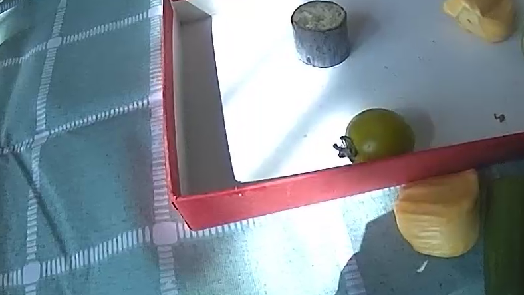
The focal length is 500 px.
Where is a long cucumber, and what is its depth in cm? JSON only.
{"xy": [517, 249], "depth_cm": 20.8}
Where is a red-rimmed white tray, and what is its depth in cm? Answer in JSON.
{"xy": [380, 182], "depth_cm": 24.5}
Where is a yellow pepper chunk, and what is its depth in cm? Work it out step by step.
Location: (439, 222)
Opposite edges: (398, 227), (479, 210)
Apparent span = sqrt((479 - 398)^2 + (227 - 210)^2) = 83 px
Actual span: about 3.9 cm
Distance from the camera = focal length * actual span / apparent span = 500 * 3.9 / 83 = 23.5 cm
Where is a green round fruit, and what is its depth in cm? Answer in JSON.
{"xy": [378, 133], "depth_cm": 23.7}
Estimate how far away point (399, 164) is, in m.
0.232
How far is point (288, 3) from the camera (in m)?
0.338
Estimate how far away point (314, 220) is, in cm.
25.4
